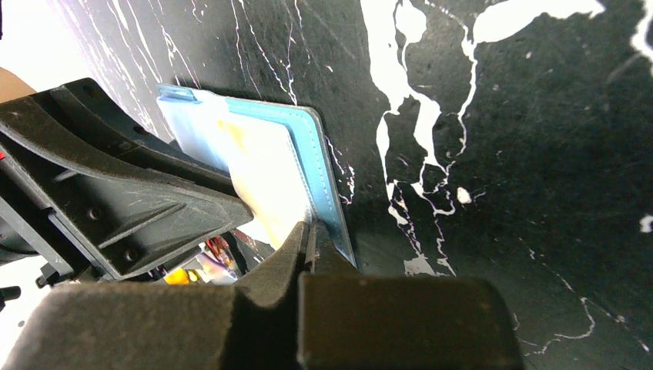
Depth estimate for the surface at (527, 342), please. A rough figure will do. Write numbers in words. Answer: ten centimetres
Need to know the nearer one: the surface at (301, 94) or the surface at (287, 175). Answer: the surface at (301, 94)
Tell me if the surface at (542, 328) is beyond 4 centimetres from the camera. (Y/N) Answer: Y
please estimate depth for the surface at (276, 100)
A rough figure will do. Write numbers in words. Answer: thirteen centimetres
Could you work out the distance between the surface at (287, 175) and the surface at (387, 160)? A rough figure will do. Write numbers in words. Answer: five centimetres
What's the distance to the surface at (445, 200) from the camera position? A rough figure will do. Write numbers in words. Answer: nine centimetres
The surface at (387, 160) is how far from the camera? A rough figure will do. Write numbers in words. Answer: ten centimetres
